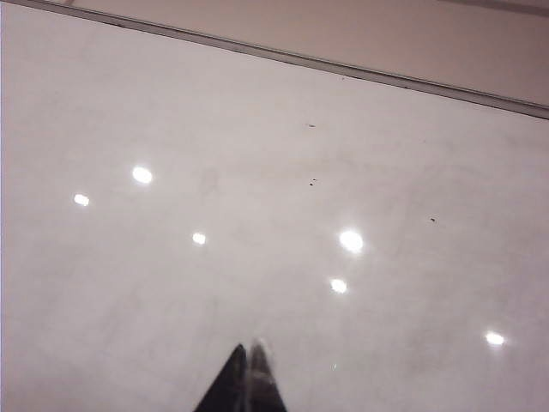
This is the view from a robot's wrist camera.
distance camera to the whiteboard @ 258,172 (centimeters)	44.5
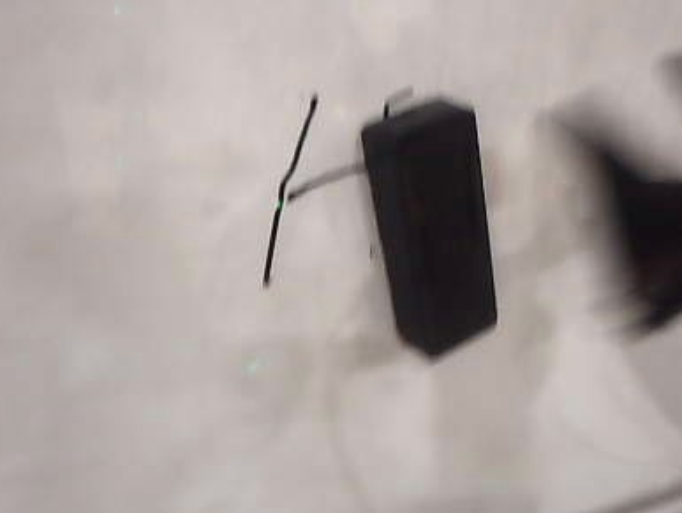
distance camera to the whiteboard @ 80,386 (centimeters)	34.5
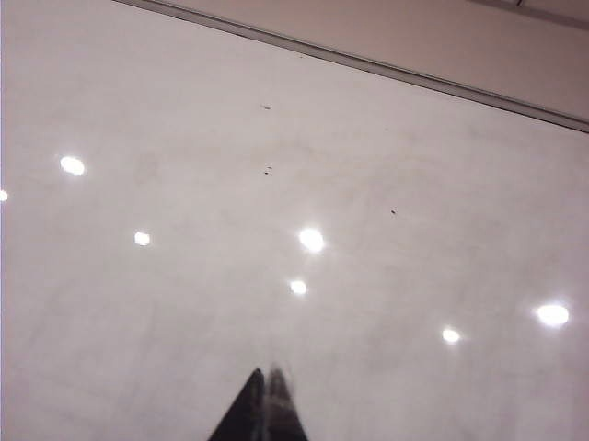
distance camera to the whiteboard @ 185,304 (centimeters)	36.9
